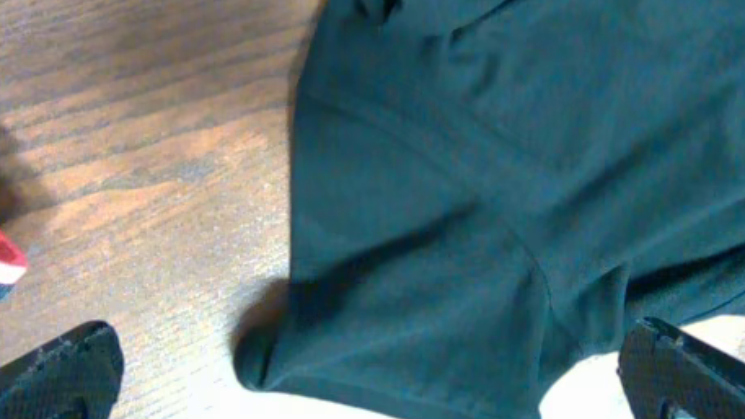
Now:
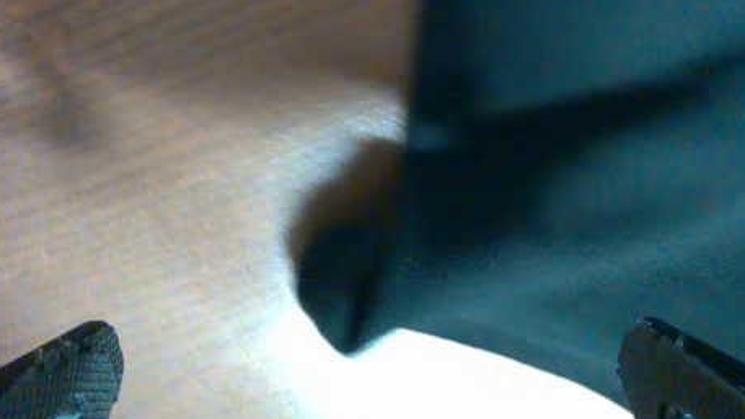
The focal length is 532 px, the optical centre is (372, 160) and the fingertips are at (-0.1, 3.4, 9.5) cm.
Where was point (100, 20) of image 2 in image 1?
[128, 228]
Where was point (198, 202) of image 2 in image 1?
[177, 325]
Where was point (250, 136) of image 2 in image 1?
[206, 283]
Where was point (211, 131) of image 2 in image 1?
[184, 283]
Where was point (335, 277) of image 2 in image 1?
[252, 348]
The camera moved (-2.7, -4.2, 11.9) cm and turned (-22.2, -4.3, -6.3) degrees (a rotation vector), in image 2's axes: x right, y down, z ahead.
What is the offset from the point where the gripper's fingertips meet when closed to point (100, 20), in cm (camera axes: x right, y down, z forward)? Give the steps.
Same point in image 1: (128, 228)
Lens distortion: small
Without the rotation = (128, 228) rotated by (22.2, 4.3, 6.3) degrees = (173, -6)
Parallax in x = 173 - 100 = 73 px
Pixels from centre = 173 - 372 = -199 px
Depth = (focal length · move right - pixels from centre · move ahead) / parallax = (532 · (-2.7) - (-199) · 11.9) / 73 = (-1436.4 - (-2368.1)) / 73 = 931.7 / 73 = 12.8 cm
Right of the camera = (x - centre x) · depth / focal length = (100 - 372) · 12.8 / 532 = -6.5 cm
Down from the camera = (y - centre y) · depth / focal length = (20 - 160) · 12.8 / 532 = -3.4 cm
Offset = (right, down, depth) - fingertips = (-6.5, -3.4, 12.8) - (-0.1, 3.4, 9.5) = (-6.4, -6.8, 3.3) cm
Between the fingers? no
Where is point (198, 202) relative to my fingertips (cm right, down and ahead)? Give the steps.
Same point in image 1: (177, 325)
Lens distortion: small
Without the rotation = (177, 325) rotated by (22.2, 4.3, 6.3) degrees = (222, 94)
Parallax in y = 94 - 202 = -108 px
Pixels from centre = 94 - 160 = -66 px
Depth = (focal length · move down - pixels from centre · move ahead) / parallax = (532 · (-4.2) - (-66) · 11.9) / (-108) = (-2234.4 - (-785.4)) / (-108) = -1449 / (-108) = 13.4 cm
Right of the camera = (x - centre x) · depth / focal length = (198 - 372) · 13.4 / 532 = -4.4 cm
Down from the camera = (y - centre y) · depth / focal length = (202 - 160) · 13.4 / 532 = 1.1 cm
Offset = (right, down, depth) - fingertips = (-4.4, 1.1, 13.4) - (-0.1, 3.4, 9.5) = (-4.3, -2.3, 3.9) cm
Between the fingers? no
